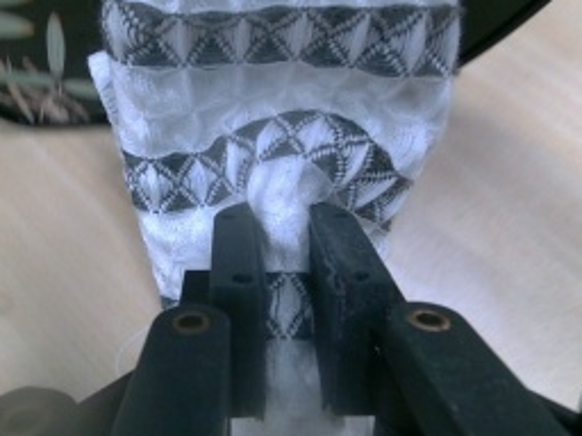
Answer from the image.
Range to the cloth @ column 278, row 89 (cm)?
9.8cm.

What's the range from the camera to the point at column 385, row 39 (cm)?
9.3cm.

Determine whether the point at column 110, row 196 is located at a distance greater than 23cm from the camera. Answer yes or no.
No.

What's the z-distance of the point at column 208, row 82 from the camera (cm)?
9.4cm.

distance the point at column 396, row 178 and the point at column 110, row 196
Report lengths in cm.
8.1cm.

